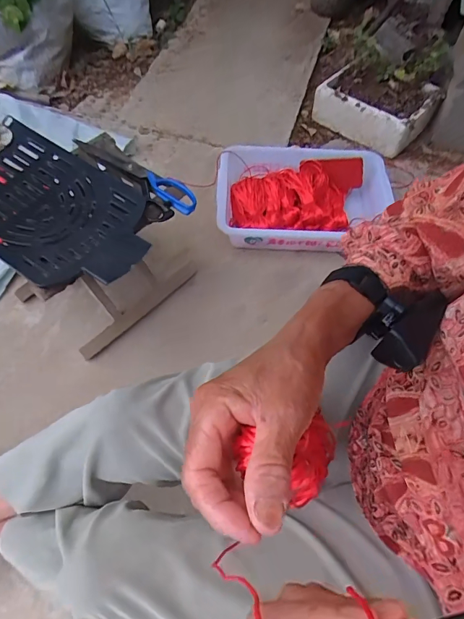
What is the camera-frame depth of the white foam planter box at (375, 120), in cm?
120.8
